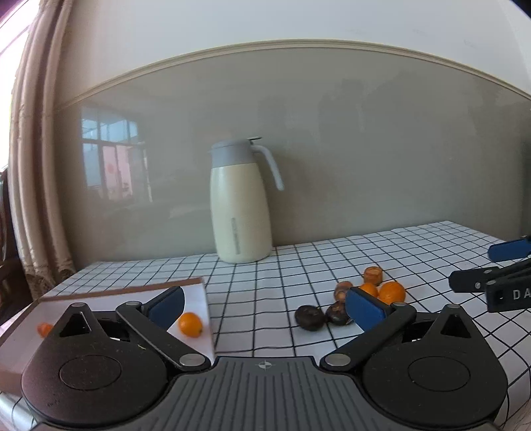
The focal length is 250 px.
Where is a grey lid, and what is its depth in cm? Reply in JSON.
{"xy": [232, 155], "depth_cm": 50.7}
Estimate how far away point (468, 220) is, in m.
0.652
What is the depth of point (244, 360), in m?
0.061
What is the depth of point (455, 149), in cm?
60.3
